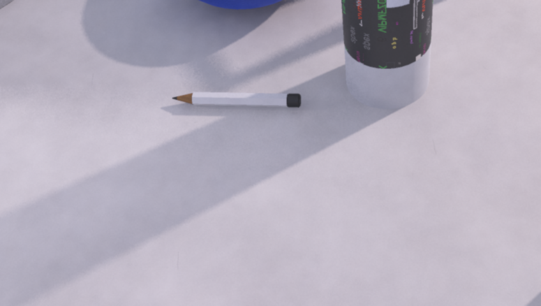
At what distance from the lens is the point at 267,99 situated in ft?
1.990

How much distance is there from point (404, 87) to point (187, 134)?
156mm

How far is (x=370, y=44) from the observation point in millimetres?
556

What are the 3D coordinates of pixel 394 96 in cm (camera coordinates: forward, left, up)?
(59.0, -8.6, 3.9)

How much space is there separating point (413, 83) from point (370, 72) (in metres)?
0.033

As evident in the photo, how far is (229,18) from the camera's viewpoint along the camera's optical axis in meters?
0.680

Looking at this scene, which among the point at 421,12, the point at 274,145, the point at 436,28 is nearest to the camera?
the point at 421,12

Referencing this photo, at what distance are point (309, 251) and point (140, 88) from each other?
0.651ft

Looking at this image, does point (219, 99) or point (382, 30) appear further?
point (219, 99)

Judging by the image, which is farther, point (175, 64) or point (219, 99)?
point (175, 64)

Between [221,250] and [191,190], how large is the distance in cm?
5.4

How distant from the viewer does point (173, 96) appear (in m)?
0.631

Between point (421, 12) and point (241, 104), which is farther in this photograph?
point (241, 104)

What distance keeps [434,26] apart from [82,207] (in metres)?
0.295

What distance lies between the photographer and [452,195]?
0.546 metres

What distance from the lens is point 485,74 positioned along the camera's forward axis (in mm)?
610

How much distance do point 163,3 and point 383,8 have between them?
0.238m

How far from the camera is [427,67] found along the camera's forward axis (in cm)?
59.0

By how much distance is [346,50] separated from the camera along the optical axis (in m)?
0.584

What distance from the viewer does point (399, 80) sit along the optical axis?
1.898ft

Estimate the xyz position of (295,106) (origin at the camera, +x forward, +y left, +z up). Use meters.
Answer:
(0.606, -0.018, 0.033)

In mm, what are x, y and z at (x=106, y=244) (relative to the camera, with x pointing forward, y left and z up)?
(552, 107, -60)

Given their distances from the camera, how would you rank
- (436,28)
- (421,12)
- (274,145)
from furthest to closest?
(436,28), (274,145), (421,12)
